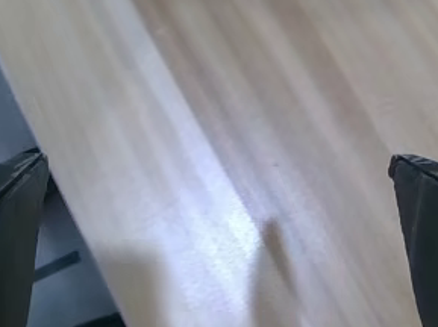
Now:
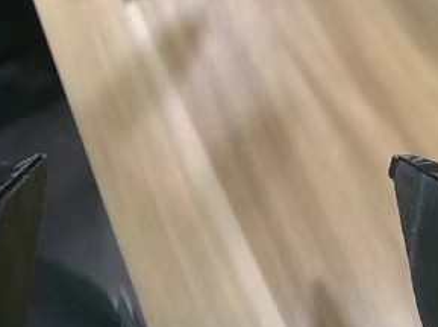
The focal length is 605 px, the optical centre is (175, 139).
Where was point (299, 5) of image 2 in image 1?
out of view
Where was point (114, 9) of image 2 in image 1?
out of view
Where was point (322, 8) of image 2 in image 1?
out of view
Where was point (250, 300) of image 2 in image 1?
out of view
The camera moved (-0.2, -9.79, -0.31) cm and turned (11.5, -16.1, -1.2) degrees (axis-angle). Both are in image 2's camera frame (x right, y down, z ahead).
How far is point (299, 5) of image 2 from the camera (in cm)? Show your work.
In image 1: out of view, so can't triangulate
Depth by eye ≈ 30.6 cm
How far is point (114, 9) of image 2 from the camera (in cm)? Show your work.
In image 1: out of view, so can't triangulate
Depth by eye ≈ 32.8 cm
